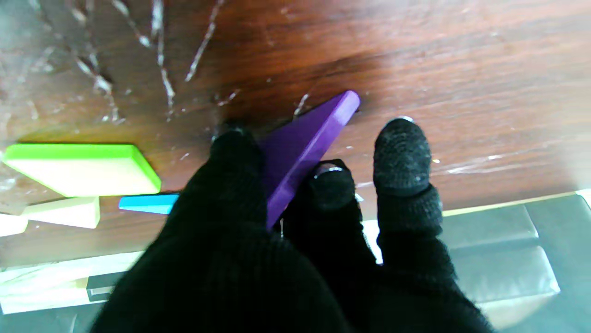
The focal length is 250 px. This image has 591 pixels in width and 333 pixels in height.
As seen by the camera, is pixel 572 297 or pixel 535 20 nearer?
pixel 535 20

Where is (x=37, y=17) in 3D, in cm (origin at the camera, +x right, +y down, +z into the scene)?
(-6.5, -3.6, 6.1)

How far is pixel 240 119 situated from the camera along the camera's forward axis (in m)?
0.110

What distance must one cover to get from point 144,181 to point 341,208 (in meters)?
0.109

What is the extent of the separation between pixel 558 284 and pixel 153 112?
1.977 ft

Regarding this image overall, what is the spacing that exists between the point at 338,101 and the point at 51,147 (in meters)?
0.128

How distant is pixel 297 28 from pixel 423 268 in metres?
0.099

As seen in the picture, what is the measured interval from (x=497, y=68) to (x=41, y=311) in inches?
33.68

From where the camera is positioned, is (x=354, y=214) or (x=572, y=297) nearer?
(x=354, y=214)

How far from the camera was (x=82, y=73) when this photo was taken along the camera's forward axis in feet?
0.258

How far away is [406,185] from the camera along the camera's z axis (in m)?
0.102

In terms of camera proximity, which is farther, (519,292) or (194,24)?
(519,292)

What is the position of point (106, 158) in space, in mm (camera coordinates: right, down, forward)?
(-89, -2, 116)

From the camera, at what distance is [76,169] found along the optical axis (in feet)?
0.397

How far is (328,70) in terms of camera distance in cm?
9.0

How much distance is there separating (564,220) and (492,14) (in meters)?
0.553

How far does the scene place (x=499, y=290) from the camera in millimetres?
410

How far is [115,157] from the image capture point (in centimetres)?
11.6

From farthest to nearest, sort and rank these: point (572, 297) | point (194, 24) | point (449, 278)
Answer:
1. point (572, 297)
2. point (449, 278)
3. point (194, 24)

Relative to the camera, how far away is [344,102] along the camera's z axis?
103mm

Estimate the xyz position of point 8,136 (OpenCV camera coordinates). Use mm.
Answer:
(-120, -11, 102)

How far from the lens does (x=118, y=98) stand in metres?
0.091

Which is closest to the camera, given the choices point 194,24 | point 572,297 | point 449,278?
point 194,24
